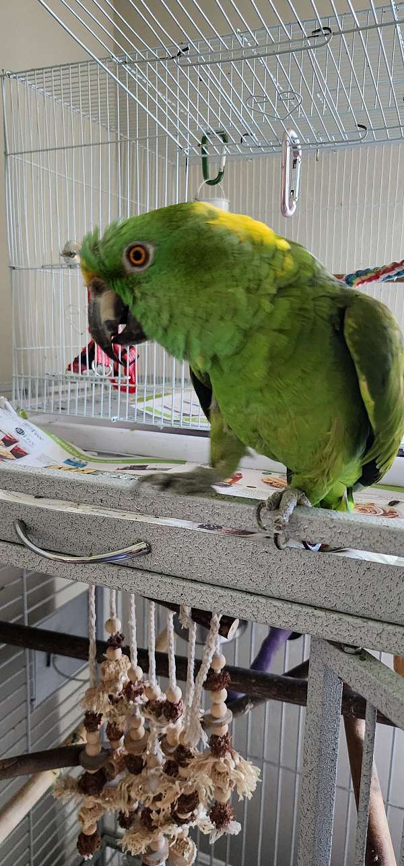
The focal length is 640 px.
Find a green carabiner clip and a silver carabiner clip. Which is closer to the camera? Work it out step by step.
Green carabiner clip: at (207, 160), depth: about 67.5 cm
Silver carabiner clip: at (290, 172), depth: about 55.9 cm
Comparison: 55.9 < 67.5
Closer: silver carabiner clip
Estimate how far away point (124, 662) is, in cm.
47.6
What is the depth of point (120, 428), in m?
0.73
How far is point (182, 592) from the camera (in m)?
0.31
